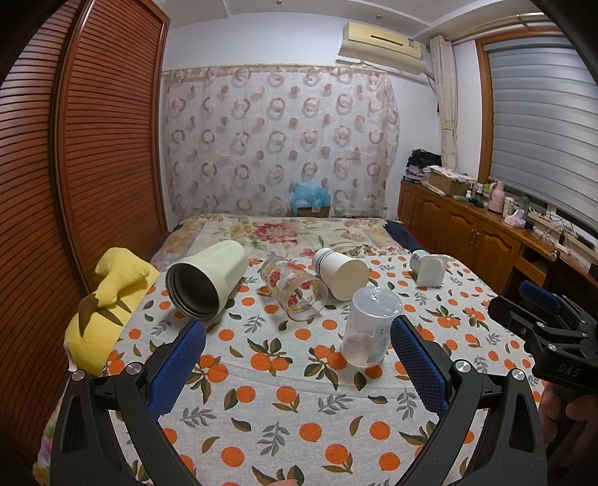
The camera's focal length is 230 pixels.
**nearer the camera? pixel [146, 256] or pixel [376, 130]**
pixel [146, 256]

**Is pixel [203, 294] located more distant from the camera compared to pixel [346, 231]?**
No.

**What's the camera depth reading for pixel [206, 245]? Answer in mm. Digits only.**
1064

